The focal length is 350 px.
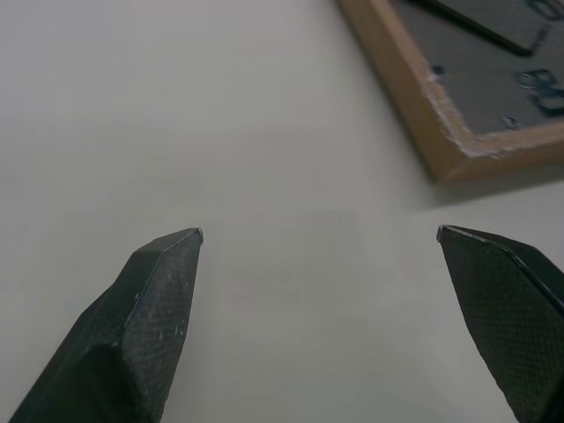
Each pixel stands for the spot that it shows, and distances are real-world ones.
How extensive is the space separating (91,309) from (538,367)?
8.2 cm

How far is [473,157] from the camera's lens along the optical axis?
0.135 metres

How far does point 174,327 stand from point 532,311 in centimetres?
7.2

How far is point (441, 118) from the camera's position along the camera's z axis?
0.143 metres

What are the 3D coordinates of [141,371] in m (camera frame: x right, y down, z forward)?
(-0.025, 0.028, 0.061)

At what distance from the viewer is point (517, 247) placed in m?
0.073

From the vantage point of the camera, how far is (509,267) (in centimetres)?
7.1

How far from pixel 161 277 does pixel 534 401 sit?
2.96 inches

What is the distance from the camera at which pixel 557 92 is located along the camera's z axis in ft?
0.605

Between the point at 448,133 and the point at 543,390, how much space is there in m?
0.103

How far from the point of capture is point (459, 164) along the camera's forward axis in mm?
138

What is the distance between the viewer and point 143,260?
0.235 ft

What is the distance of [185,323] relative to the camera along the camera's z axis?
3.34 inches

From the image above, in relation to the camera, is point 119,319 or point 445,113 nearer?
point 119,319

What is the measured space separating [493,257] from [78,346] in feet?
0.273

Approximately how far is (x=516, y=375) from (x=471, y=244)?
0.097ft

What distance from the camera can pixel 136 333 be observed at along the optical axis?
0.060 meters

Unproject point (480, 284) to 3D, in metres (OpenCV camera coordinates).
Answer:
(0.047, 0.017, 0.081)

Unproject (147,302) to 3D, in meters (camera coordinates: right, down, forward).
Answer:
(-0.025, 0.017, 0.065)
